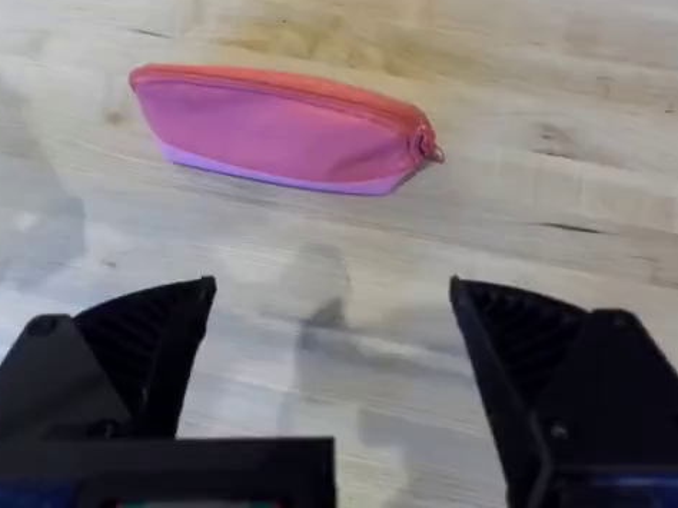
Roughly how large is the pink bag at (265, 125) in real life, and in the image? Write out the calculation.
Actual size: about 24.2 cm
Endpoints: (141, 107), (441, 152)
Apparent size = sqrt((441 - 141)^2 + (152 - 107)^2) = 303 px
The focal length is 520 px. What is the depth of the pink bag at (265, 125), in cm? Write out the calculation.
Distance from the camera = focal length * actual size / apparent size = 520 * 24.2 / 303 = 41.5 cm
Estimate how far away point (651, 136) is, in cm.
43.7
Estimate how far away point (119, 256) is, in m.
0.450
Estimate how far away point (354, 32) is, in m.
0.464
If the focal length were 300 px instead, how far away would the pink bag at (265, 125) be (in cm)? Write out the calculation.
Distance from the camera = focal length * actual size / apparent size = 300 * 24.2 / 303 = 24.0 cm
